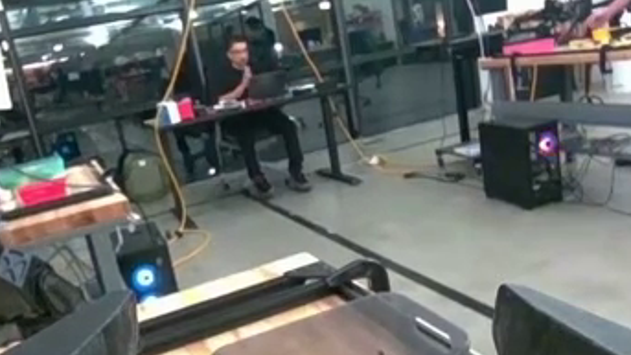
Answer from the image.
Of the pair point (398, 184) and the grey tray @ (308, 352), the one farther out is point (398, 184).
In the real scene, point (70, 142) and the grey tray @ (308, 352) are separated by 14 feet, point to point.
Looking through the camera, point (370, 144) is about 17 feet away.
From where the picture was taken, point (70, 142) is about 14 feet away.
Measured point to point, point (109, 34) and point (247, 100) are 4 feet apart.
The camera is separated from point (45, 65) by 14 feet.
